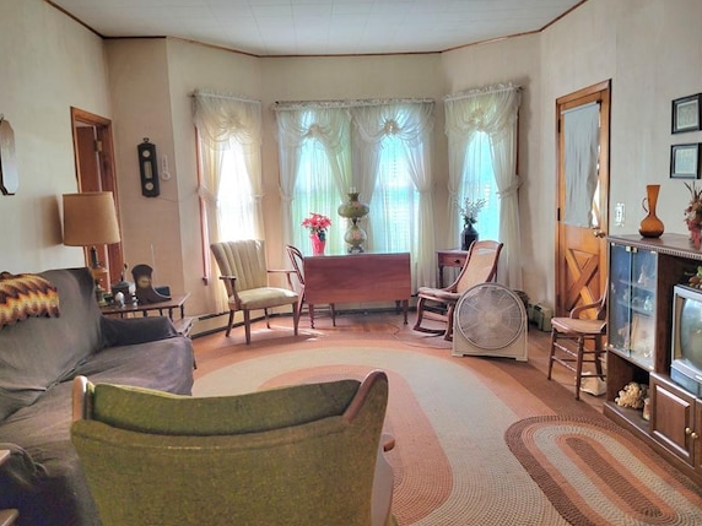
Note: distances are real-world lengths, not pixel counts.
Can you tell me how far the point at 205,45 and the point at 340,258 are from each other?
232 cm

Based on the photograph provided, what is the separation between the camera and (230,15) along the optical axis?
415 cm

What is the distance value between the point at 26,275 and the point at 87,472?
1924mm

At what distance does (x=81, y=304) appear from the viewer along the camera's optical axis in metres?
3.13

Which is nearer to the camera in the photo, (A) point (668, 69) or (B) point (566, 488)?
(B) point (566, 488)

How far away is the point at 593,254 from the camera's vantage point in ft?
13.5

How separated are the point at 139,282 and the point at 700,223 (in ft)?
11.1

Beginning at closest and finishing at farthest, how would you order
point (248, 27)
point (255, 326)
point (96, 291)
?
point (96, 291) → point (248, 27) → point (255, 326)

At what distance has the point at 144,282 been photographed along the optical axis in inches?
152

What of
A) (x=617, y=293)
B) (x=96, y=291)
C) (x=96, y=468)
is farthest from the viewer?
(x=96, y=291)

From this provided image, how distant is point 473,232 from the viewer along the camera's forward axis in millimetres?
5358

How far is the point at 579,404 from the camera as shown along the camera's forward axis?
10.8ft

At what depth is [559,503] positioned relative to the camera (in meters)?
2.27

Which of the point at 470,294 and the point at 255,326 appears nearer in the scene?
the point at 470,294

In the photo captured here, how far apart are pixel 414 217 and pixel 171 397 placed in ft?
15.2

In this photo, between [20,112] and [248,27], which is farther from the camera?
[248,27]

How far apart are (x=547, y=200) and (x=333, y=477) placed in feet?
13.5

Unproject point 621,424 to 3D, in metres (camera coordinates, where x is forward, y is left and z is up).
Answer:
(2.93, -1.47, -0.88)

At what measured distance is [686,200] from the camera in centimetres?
297

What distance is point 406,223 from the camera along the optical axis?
569cm

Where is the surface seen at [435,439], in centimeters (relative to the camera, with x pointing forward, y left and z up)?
(288, -45, -94)

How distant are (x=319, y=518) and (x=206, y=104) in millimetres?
4442

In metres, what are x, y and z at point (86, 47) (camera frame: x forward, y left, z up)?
(4.28, 2.07, 1.69)
